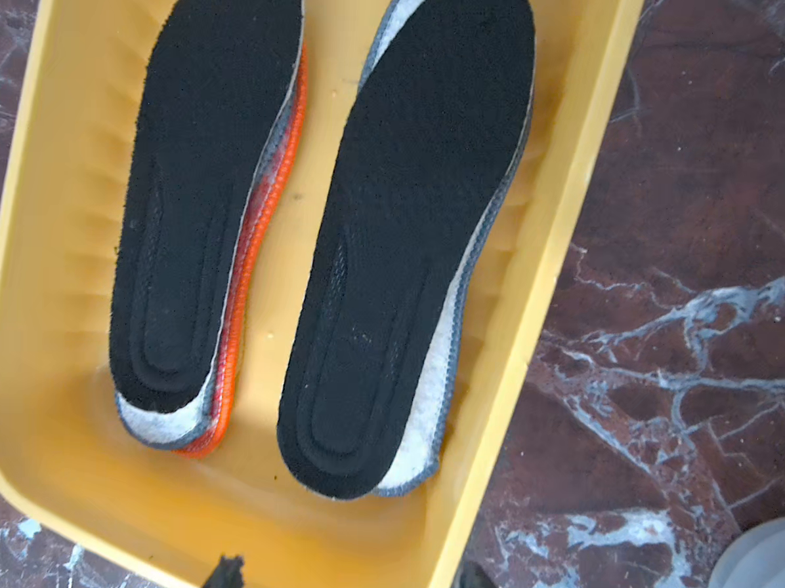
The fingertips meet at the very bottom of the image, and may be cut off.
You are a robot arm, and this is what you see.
If the gripper were to line up with the black insole at (229, 42), would it shift left or right?
=> Left
Does the yellow storage box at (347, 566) lie closer than 0.3 meters to the tips of the claw?
=> Yes
Up or down relative to the camera picture to get the arm pointing at the black insole at (229, 42)?
=> Up
